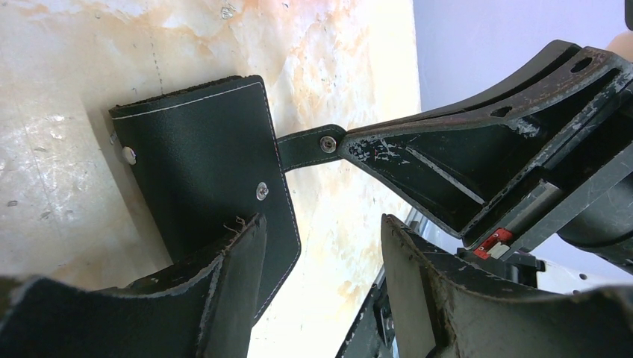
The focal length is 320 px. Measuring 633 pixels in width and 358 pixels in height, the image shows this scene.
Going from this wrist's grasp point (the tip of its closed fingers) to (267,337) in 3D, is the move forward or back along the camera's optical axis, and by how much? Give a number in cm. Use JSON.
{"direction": "forward", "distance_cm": 4.1}

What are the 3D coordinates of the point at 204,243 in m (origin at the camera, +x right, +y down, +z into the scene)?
(-0.047, 0.026, 0.129)

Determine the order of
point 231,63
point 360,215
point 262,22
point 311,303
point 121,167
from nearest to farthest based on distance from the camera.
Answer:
point 121,167, point 231,63, point 262,22, point 311,303, point 360,215

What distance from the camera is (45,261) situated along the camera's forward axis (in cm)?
9.6

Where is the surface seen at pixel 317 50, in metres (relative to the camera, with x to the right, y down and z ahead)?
(-0.003, -0.097, 0.242)

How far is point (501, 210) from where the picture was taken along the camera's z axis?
151mm

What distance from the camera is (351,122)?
0.979ft

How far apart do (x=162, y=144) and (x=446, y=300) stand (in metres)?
0.101

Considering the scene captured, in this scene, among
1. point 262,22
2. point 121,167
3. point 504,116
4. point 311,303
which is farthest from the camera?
point 311,303

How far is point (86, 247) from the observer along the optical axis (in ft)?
0.347

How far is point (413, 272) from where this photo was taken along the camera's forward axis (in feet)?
0.300

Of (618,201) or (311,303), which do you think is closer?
(618,201)

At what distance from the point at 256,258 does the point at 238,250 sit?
0.078 feet

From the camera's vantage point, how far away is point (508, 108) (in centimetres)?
14.3

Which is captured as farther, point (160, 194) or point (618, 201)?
point (618, 201)

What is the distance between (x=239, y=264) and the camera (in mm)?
99

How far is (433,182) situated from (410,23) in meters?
0.412

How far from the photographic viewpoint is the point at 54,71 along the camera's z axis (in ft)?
0.320

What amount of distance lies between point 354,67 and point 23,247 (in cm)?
27.1

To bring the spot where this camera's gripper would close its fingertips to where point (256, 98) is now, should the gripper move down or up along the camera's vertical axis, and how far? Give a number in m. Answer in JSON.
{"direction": "up", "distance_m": 0.058}

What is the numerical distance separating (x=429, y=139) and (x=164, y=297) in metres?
0.141

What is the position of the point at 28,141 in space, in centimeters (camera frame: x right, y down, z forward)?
(-8.5, -1.1, 9.2)

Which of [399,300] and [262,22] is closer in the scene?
[399,300]

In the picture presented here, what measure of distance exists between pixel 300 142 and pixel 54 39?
0.108 m

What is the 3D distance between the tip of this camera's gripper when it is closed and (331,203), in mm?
116

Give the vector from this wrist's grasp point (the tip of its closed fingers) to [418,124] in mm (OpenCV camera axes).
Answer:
(48, -47, 11)

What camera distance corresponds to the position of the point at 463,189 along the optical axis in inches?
6.33
